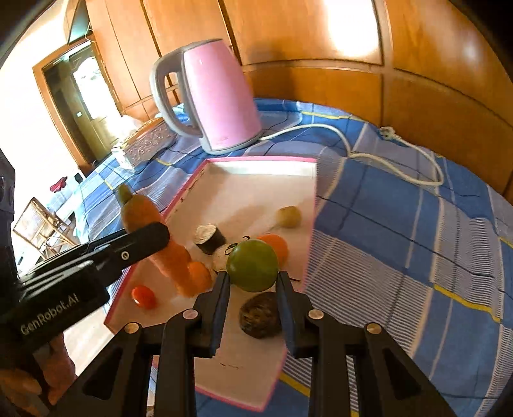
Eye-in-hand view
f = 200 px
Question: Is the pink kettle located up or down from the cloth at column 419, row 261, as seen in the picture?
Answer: Up.

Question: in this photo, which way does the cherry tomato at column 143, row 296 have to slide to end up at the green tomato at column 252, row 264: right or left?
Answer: Right.

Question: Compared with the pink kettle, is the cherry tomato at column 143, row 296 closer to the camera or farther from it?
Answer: Closer.

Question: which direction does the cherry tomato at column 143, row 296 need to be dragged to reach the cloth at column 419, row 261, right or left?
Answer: Right.

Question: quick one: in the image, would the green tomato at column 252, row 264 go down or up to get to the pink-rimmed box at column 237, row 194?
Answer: Up.

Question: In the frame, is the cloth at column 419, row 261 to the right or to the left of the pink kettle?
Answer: Right.

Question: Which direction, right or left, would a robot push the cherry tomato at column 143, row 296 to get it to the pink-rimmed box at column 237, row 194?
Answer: Right.

